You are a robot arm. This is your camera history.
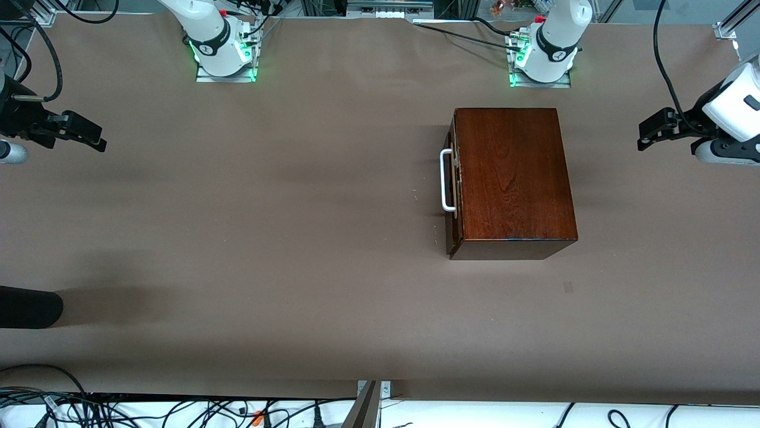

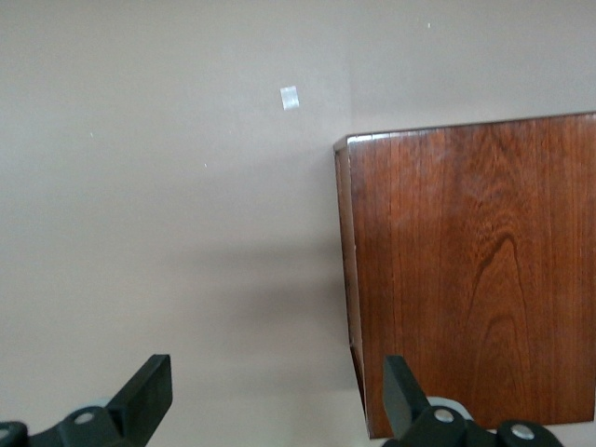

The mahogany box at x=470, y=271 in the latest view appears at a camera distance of 374 mm.
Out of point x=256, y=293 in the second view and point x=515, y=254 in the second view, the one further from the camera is point x=256, y=293 in the second view.
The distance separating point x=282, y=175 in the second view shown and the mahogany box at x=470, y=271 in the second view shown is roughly 306 mm.
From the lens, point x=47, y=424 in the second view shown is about 646 mm away.
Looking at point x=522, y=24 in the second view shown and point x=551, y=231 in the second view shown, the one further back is point x=522, y=24 in the second view shown.
